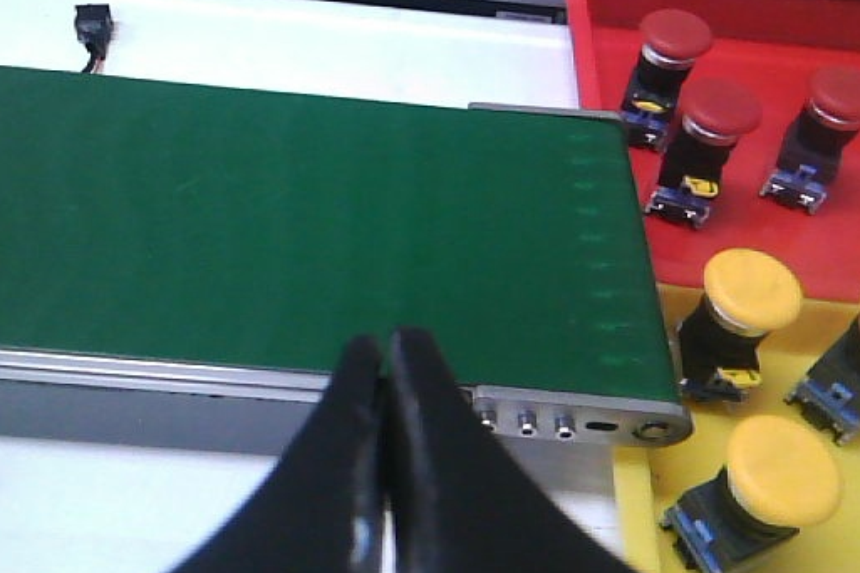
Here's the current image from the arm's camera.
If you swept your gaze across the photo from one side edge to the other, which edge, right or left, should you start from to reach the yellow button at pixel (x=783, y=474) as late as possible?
Left.
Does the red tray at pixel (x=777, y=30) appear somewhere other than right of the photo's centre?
No.
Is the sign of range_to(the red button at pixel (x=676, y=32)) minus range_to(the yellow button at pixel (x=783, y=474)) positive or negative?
Positive.
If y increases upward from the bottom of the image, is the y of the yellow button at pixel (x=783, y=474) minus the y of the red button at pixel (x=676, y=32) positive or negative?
Negative.
